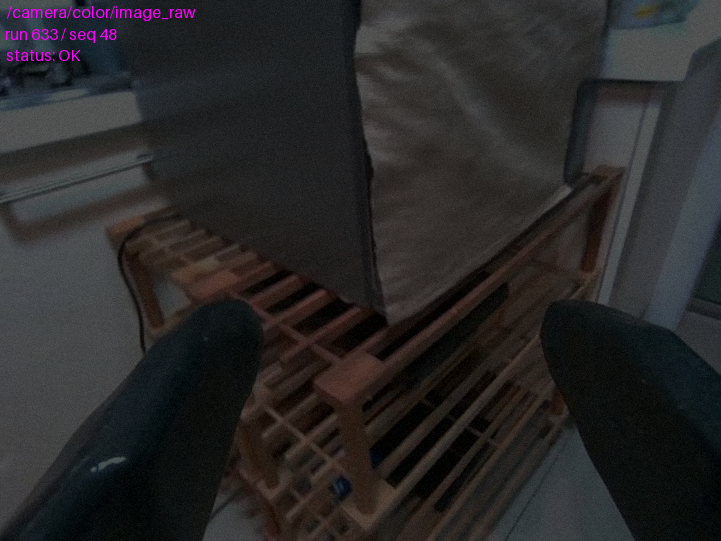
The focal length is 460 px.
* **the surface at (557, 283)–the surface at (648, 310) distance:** 664 mm.
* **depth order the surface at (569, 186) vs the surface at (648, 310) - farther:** The surface at (648, 310).
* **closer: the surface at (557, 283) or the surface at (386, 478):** The surface at (386, 478).
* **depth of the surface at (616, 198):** 712 mm.
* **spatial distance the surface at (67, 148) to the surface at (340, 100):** 456 mm.
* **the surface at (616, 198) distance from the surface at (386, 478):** 543 mm.
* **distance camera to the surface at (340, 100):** 296 mm.
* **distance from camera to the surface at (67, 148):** 572 mm.
